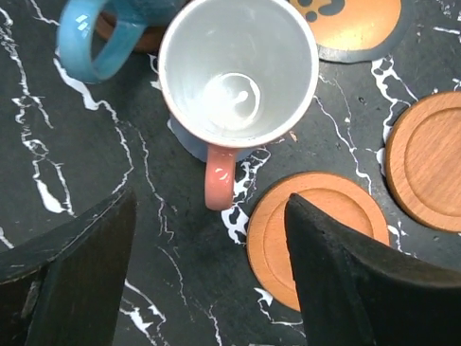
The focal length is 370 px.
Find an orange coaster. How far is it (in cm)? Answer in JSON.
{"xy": [453, 147], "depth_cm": 23.4}
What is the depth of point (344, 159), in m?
0.242
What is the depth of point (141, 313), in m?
0.243
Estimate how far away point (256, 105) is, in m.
0.243
